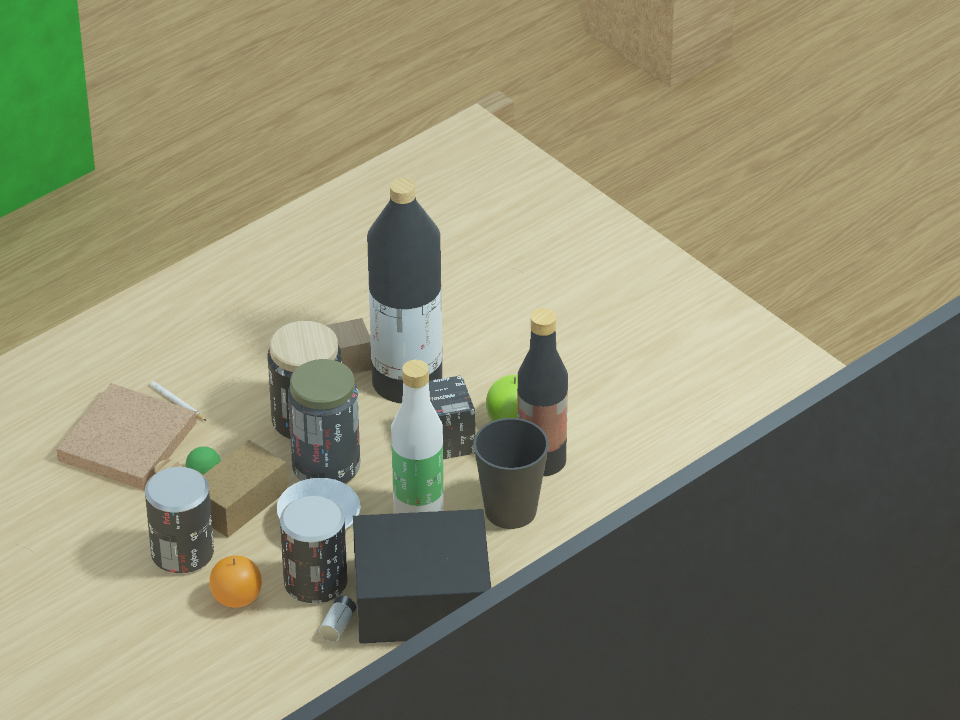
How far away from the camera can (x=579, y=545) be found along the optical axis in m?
3.35

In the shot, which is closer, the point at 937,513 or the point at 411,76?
the point at 937,513

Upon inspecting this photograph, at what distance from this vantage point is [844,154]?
577.4 cm

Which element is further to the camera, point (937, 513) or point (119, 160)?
point (119, 160)

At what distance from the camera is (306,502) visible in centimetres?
377.2

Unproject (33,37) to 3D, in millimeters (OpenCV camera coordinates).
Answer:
(-743, -537, 5476)

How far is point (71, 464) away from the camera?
397.4 centimetres

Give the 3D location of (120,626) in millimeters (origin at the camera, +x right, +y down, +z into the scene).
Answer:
(-413, 306, 3779)

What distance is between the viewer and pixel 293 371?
392.7 cm

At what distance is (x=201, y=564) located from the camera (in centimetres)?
383.8

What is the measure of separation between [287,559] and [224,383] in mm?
385

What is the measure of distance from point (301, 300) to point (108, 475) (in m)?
0.39

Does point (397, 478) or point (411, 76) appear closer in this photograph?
point (397, 478)

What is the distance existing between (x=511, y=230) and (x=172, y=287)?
0.45m

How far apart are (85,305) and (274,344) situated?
159.4 cm

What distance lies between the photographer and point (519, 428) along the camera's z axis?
12.725ft

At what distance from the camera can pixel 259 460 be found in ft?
12.83
